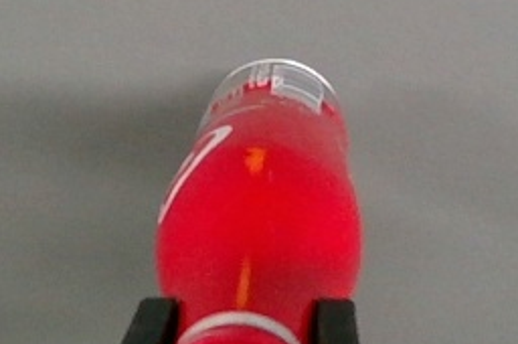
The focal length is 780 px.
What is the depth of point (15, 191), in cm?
38.8
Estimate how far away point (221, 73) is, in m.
0.372
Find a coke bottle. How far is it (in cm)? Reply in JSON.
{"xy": [257, 219], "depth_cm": 15.9}
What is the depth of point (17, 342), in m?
0.411
